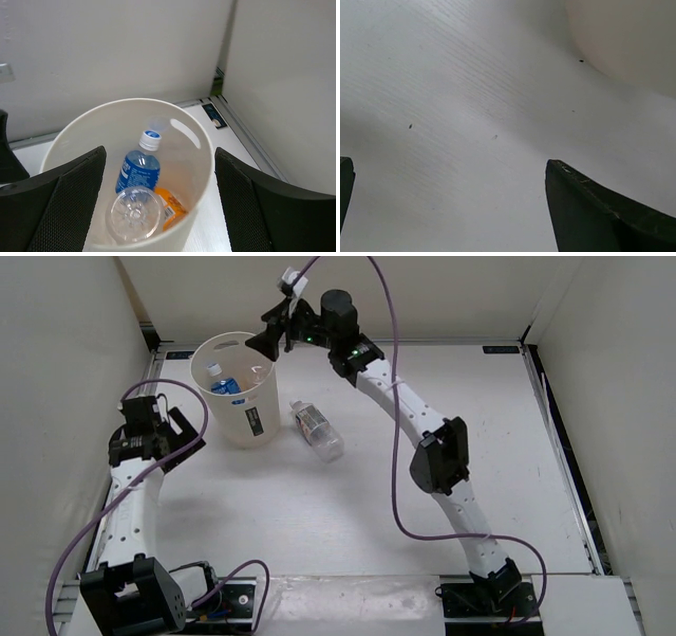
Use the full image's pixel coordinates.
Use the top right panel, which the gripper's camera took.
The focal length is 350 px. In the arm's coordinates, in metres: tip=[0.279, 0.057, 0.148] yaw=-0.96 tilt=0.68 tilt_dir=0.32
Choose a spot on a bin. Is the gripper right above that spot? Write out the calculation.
Bin: at (661, 1)
Where the gripper would land: (416, 108)
Gap right in the image ~ 0.116 m
Gap up in the image ~ 0.074 m
Image right, in the arm's axes = (cos(yaw), sin(yaw)) = (cos(-0.96), sin(-0.96)) = (0.574, -0.819)
Image up, in the arm's axes = (-sin(yaw), cos(yaw)) = (0.819, 0.574)
Move = gap right * image right + gap up * image up = 0.116 * (0.574, -0.819) + 0.074 * (0.819, 0.574) = (0.127, -0.053) m
New position = tip + move = (0.279, 0.057) + (0.127, -0.053) = (0.406, 0.004) m
Distance to move = sqrt(0.127**2 + (-0.053)**2) = 0.138 m
Lined up (within 0.02 m)? 0.138 >= 0.02, so no
